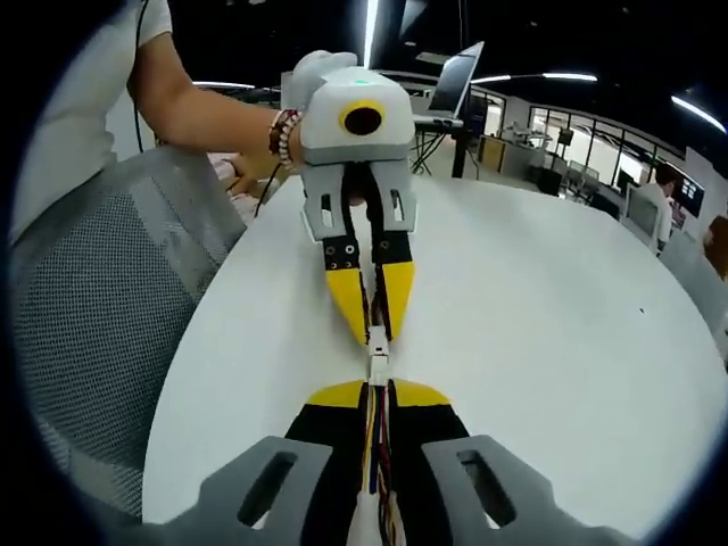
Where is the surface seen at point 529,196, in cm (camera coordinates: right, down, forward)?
(43.4, -22.4, 53.7)

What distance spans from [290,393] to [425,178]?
55.3 cm

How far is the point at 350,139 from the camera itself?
139mm

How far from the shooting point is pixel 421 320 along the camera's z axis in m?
0.194

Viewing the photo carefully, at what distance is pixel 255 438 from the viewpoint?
11.0 centimetres

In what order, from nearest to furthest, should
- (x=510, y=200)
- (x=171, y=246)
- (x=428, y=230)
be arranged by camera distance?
(x=171, y=246), (x=428, y=230), (x=510, y=200)

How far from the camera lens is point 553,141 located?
3563 millimetres

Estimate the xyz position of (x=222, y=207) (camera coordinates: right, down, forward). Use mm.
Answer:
(-210, -97, 278)

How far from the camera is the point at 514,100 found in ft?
13.281

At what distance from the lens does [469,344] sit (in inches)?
6.89

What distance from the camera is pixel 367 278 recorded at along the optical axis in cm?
23.4

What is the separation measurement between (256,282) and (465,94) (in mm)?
627

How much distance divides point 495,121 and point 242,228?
6.430m

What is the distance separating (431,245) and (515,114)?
22.031 ft

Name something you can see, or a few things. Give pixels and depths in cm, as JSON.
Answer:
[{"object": "white connector", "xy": [377, 366], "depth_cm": 13.3}]

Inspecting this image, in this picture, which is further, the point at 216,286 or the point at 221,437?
the point at 216,286

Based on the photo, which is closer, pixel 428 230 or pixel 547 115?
pixel 428 230

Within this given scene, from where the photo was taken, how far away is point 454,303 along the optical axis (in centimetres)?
21.1
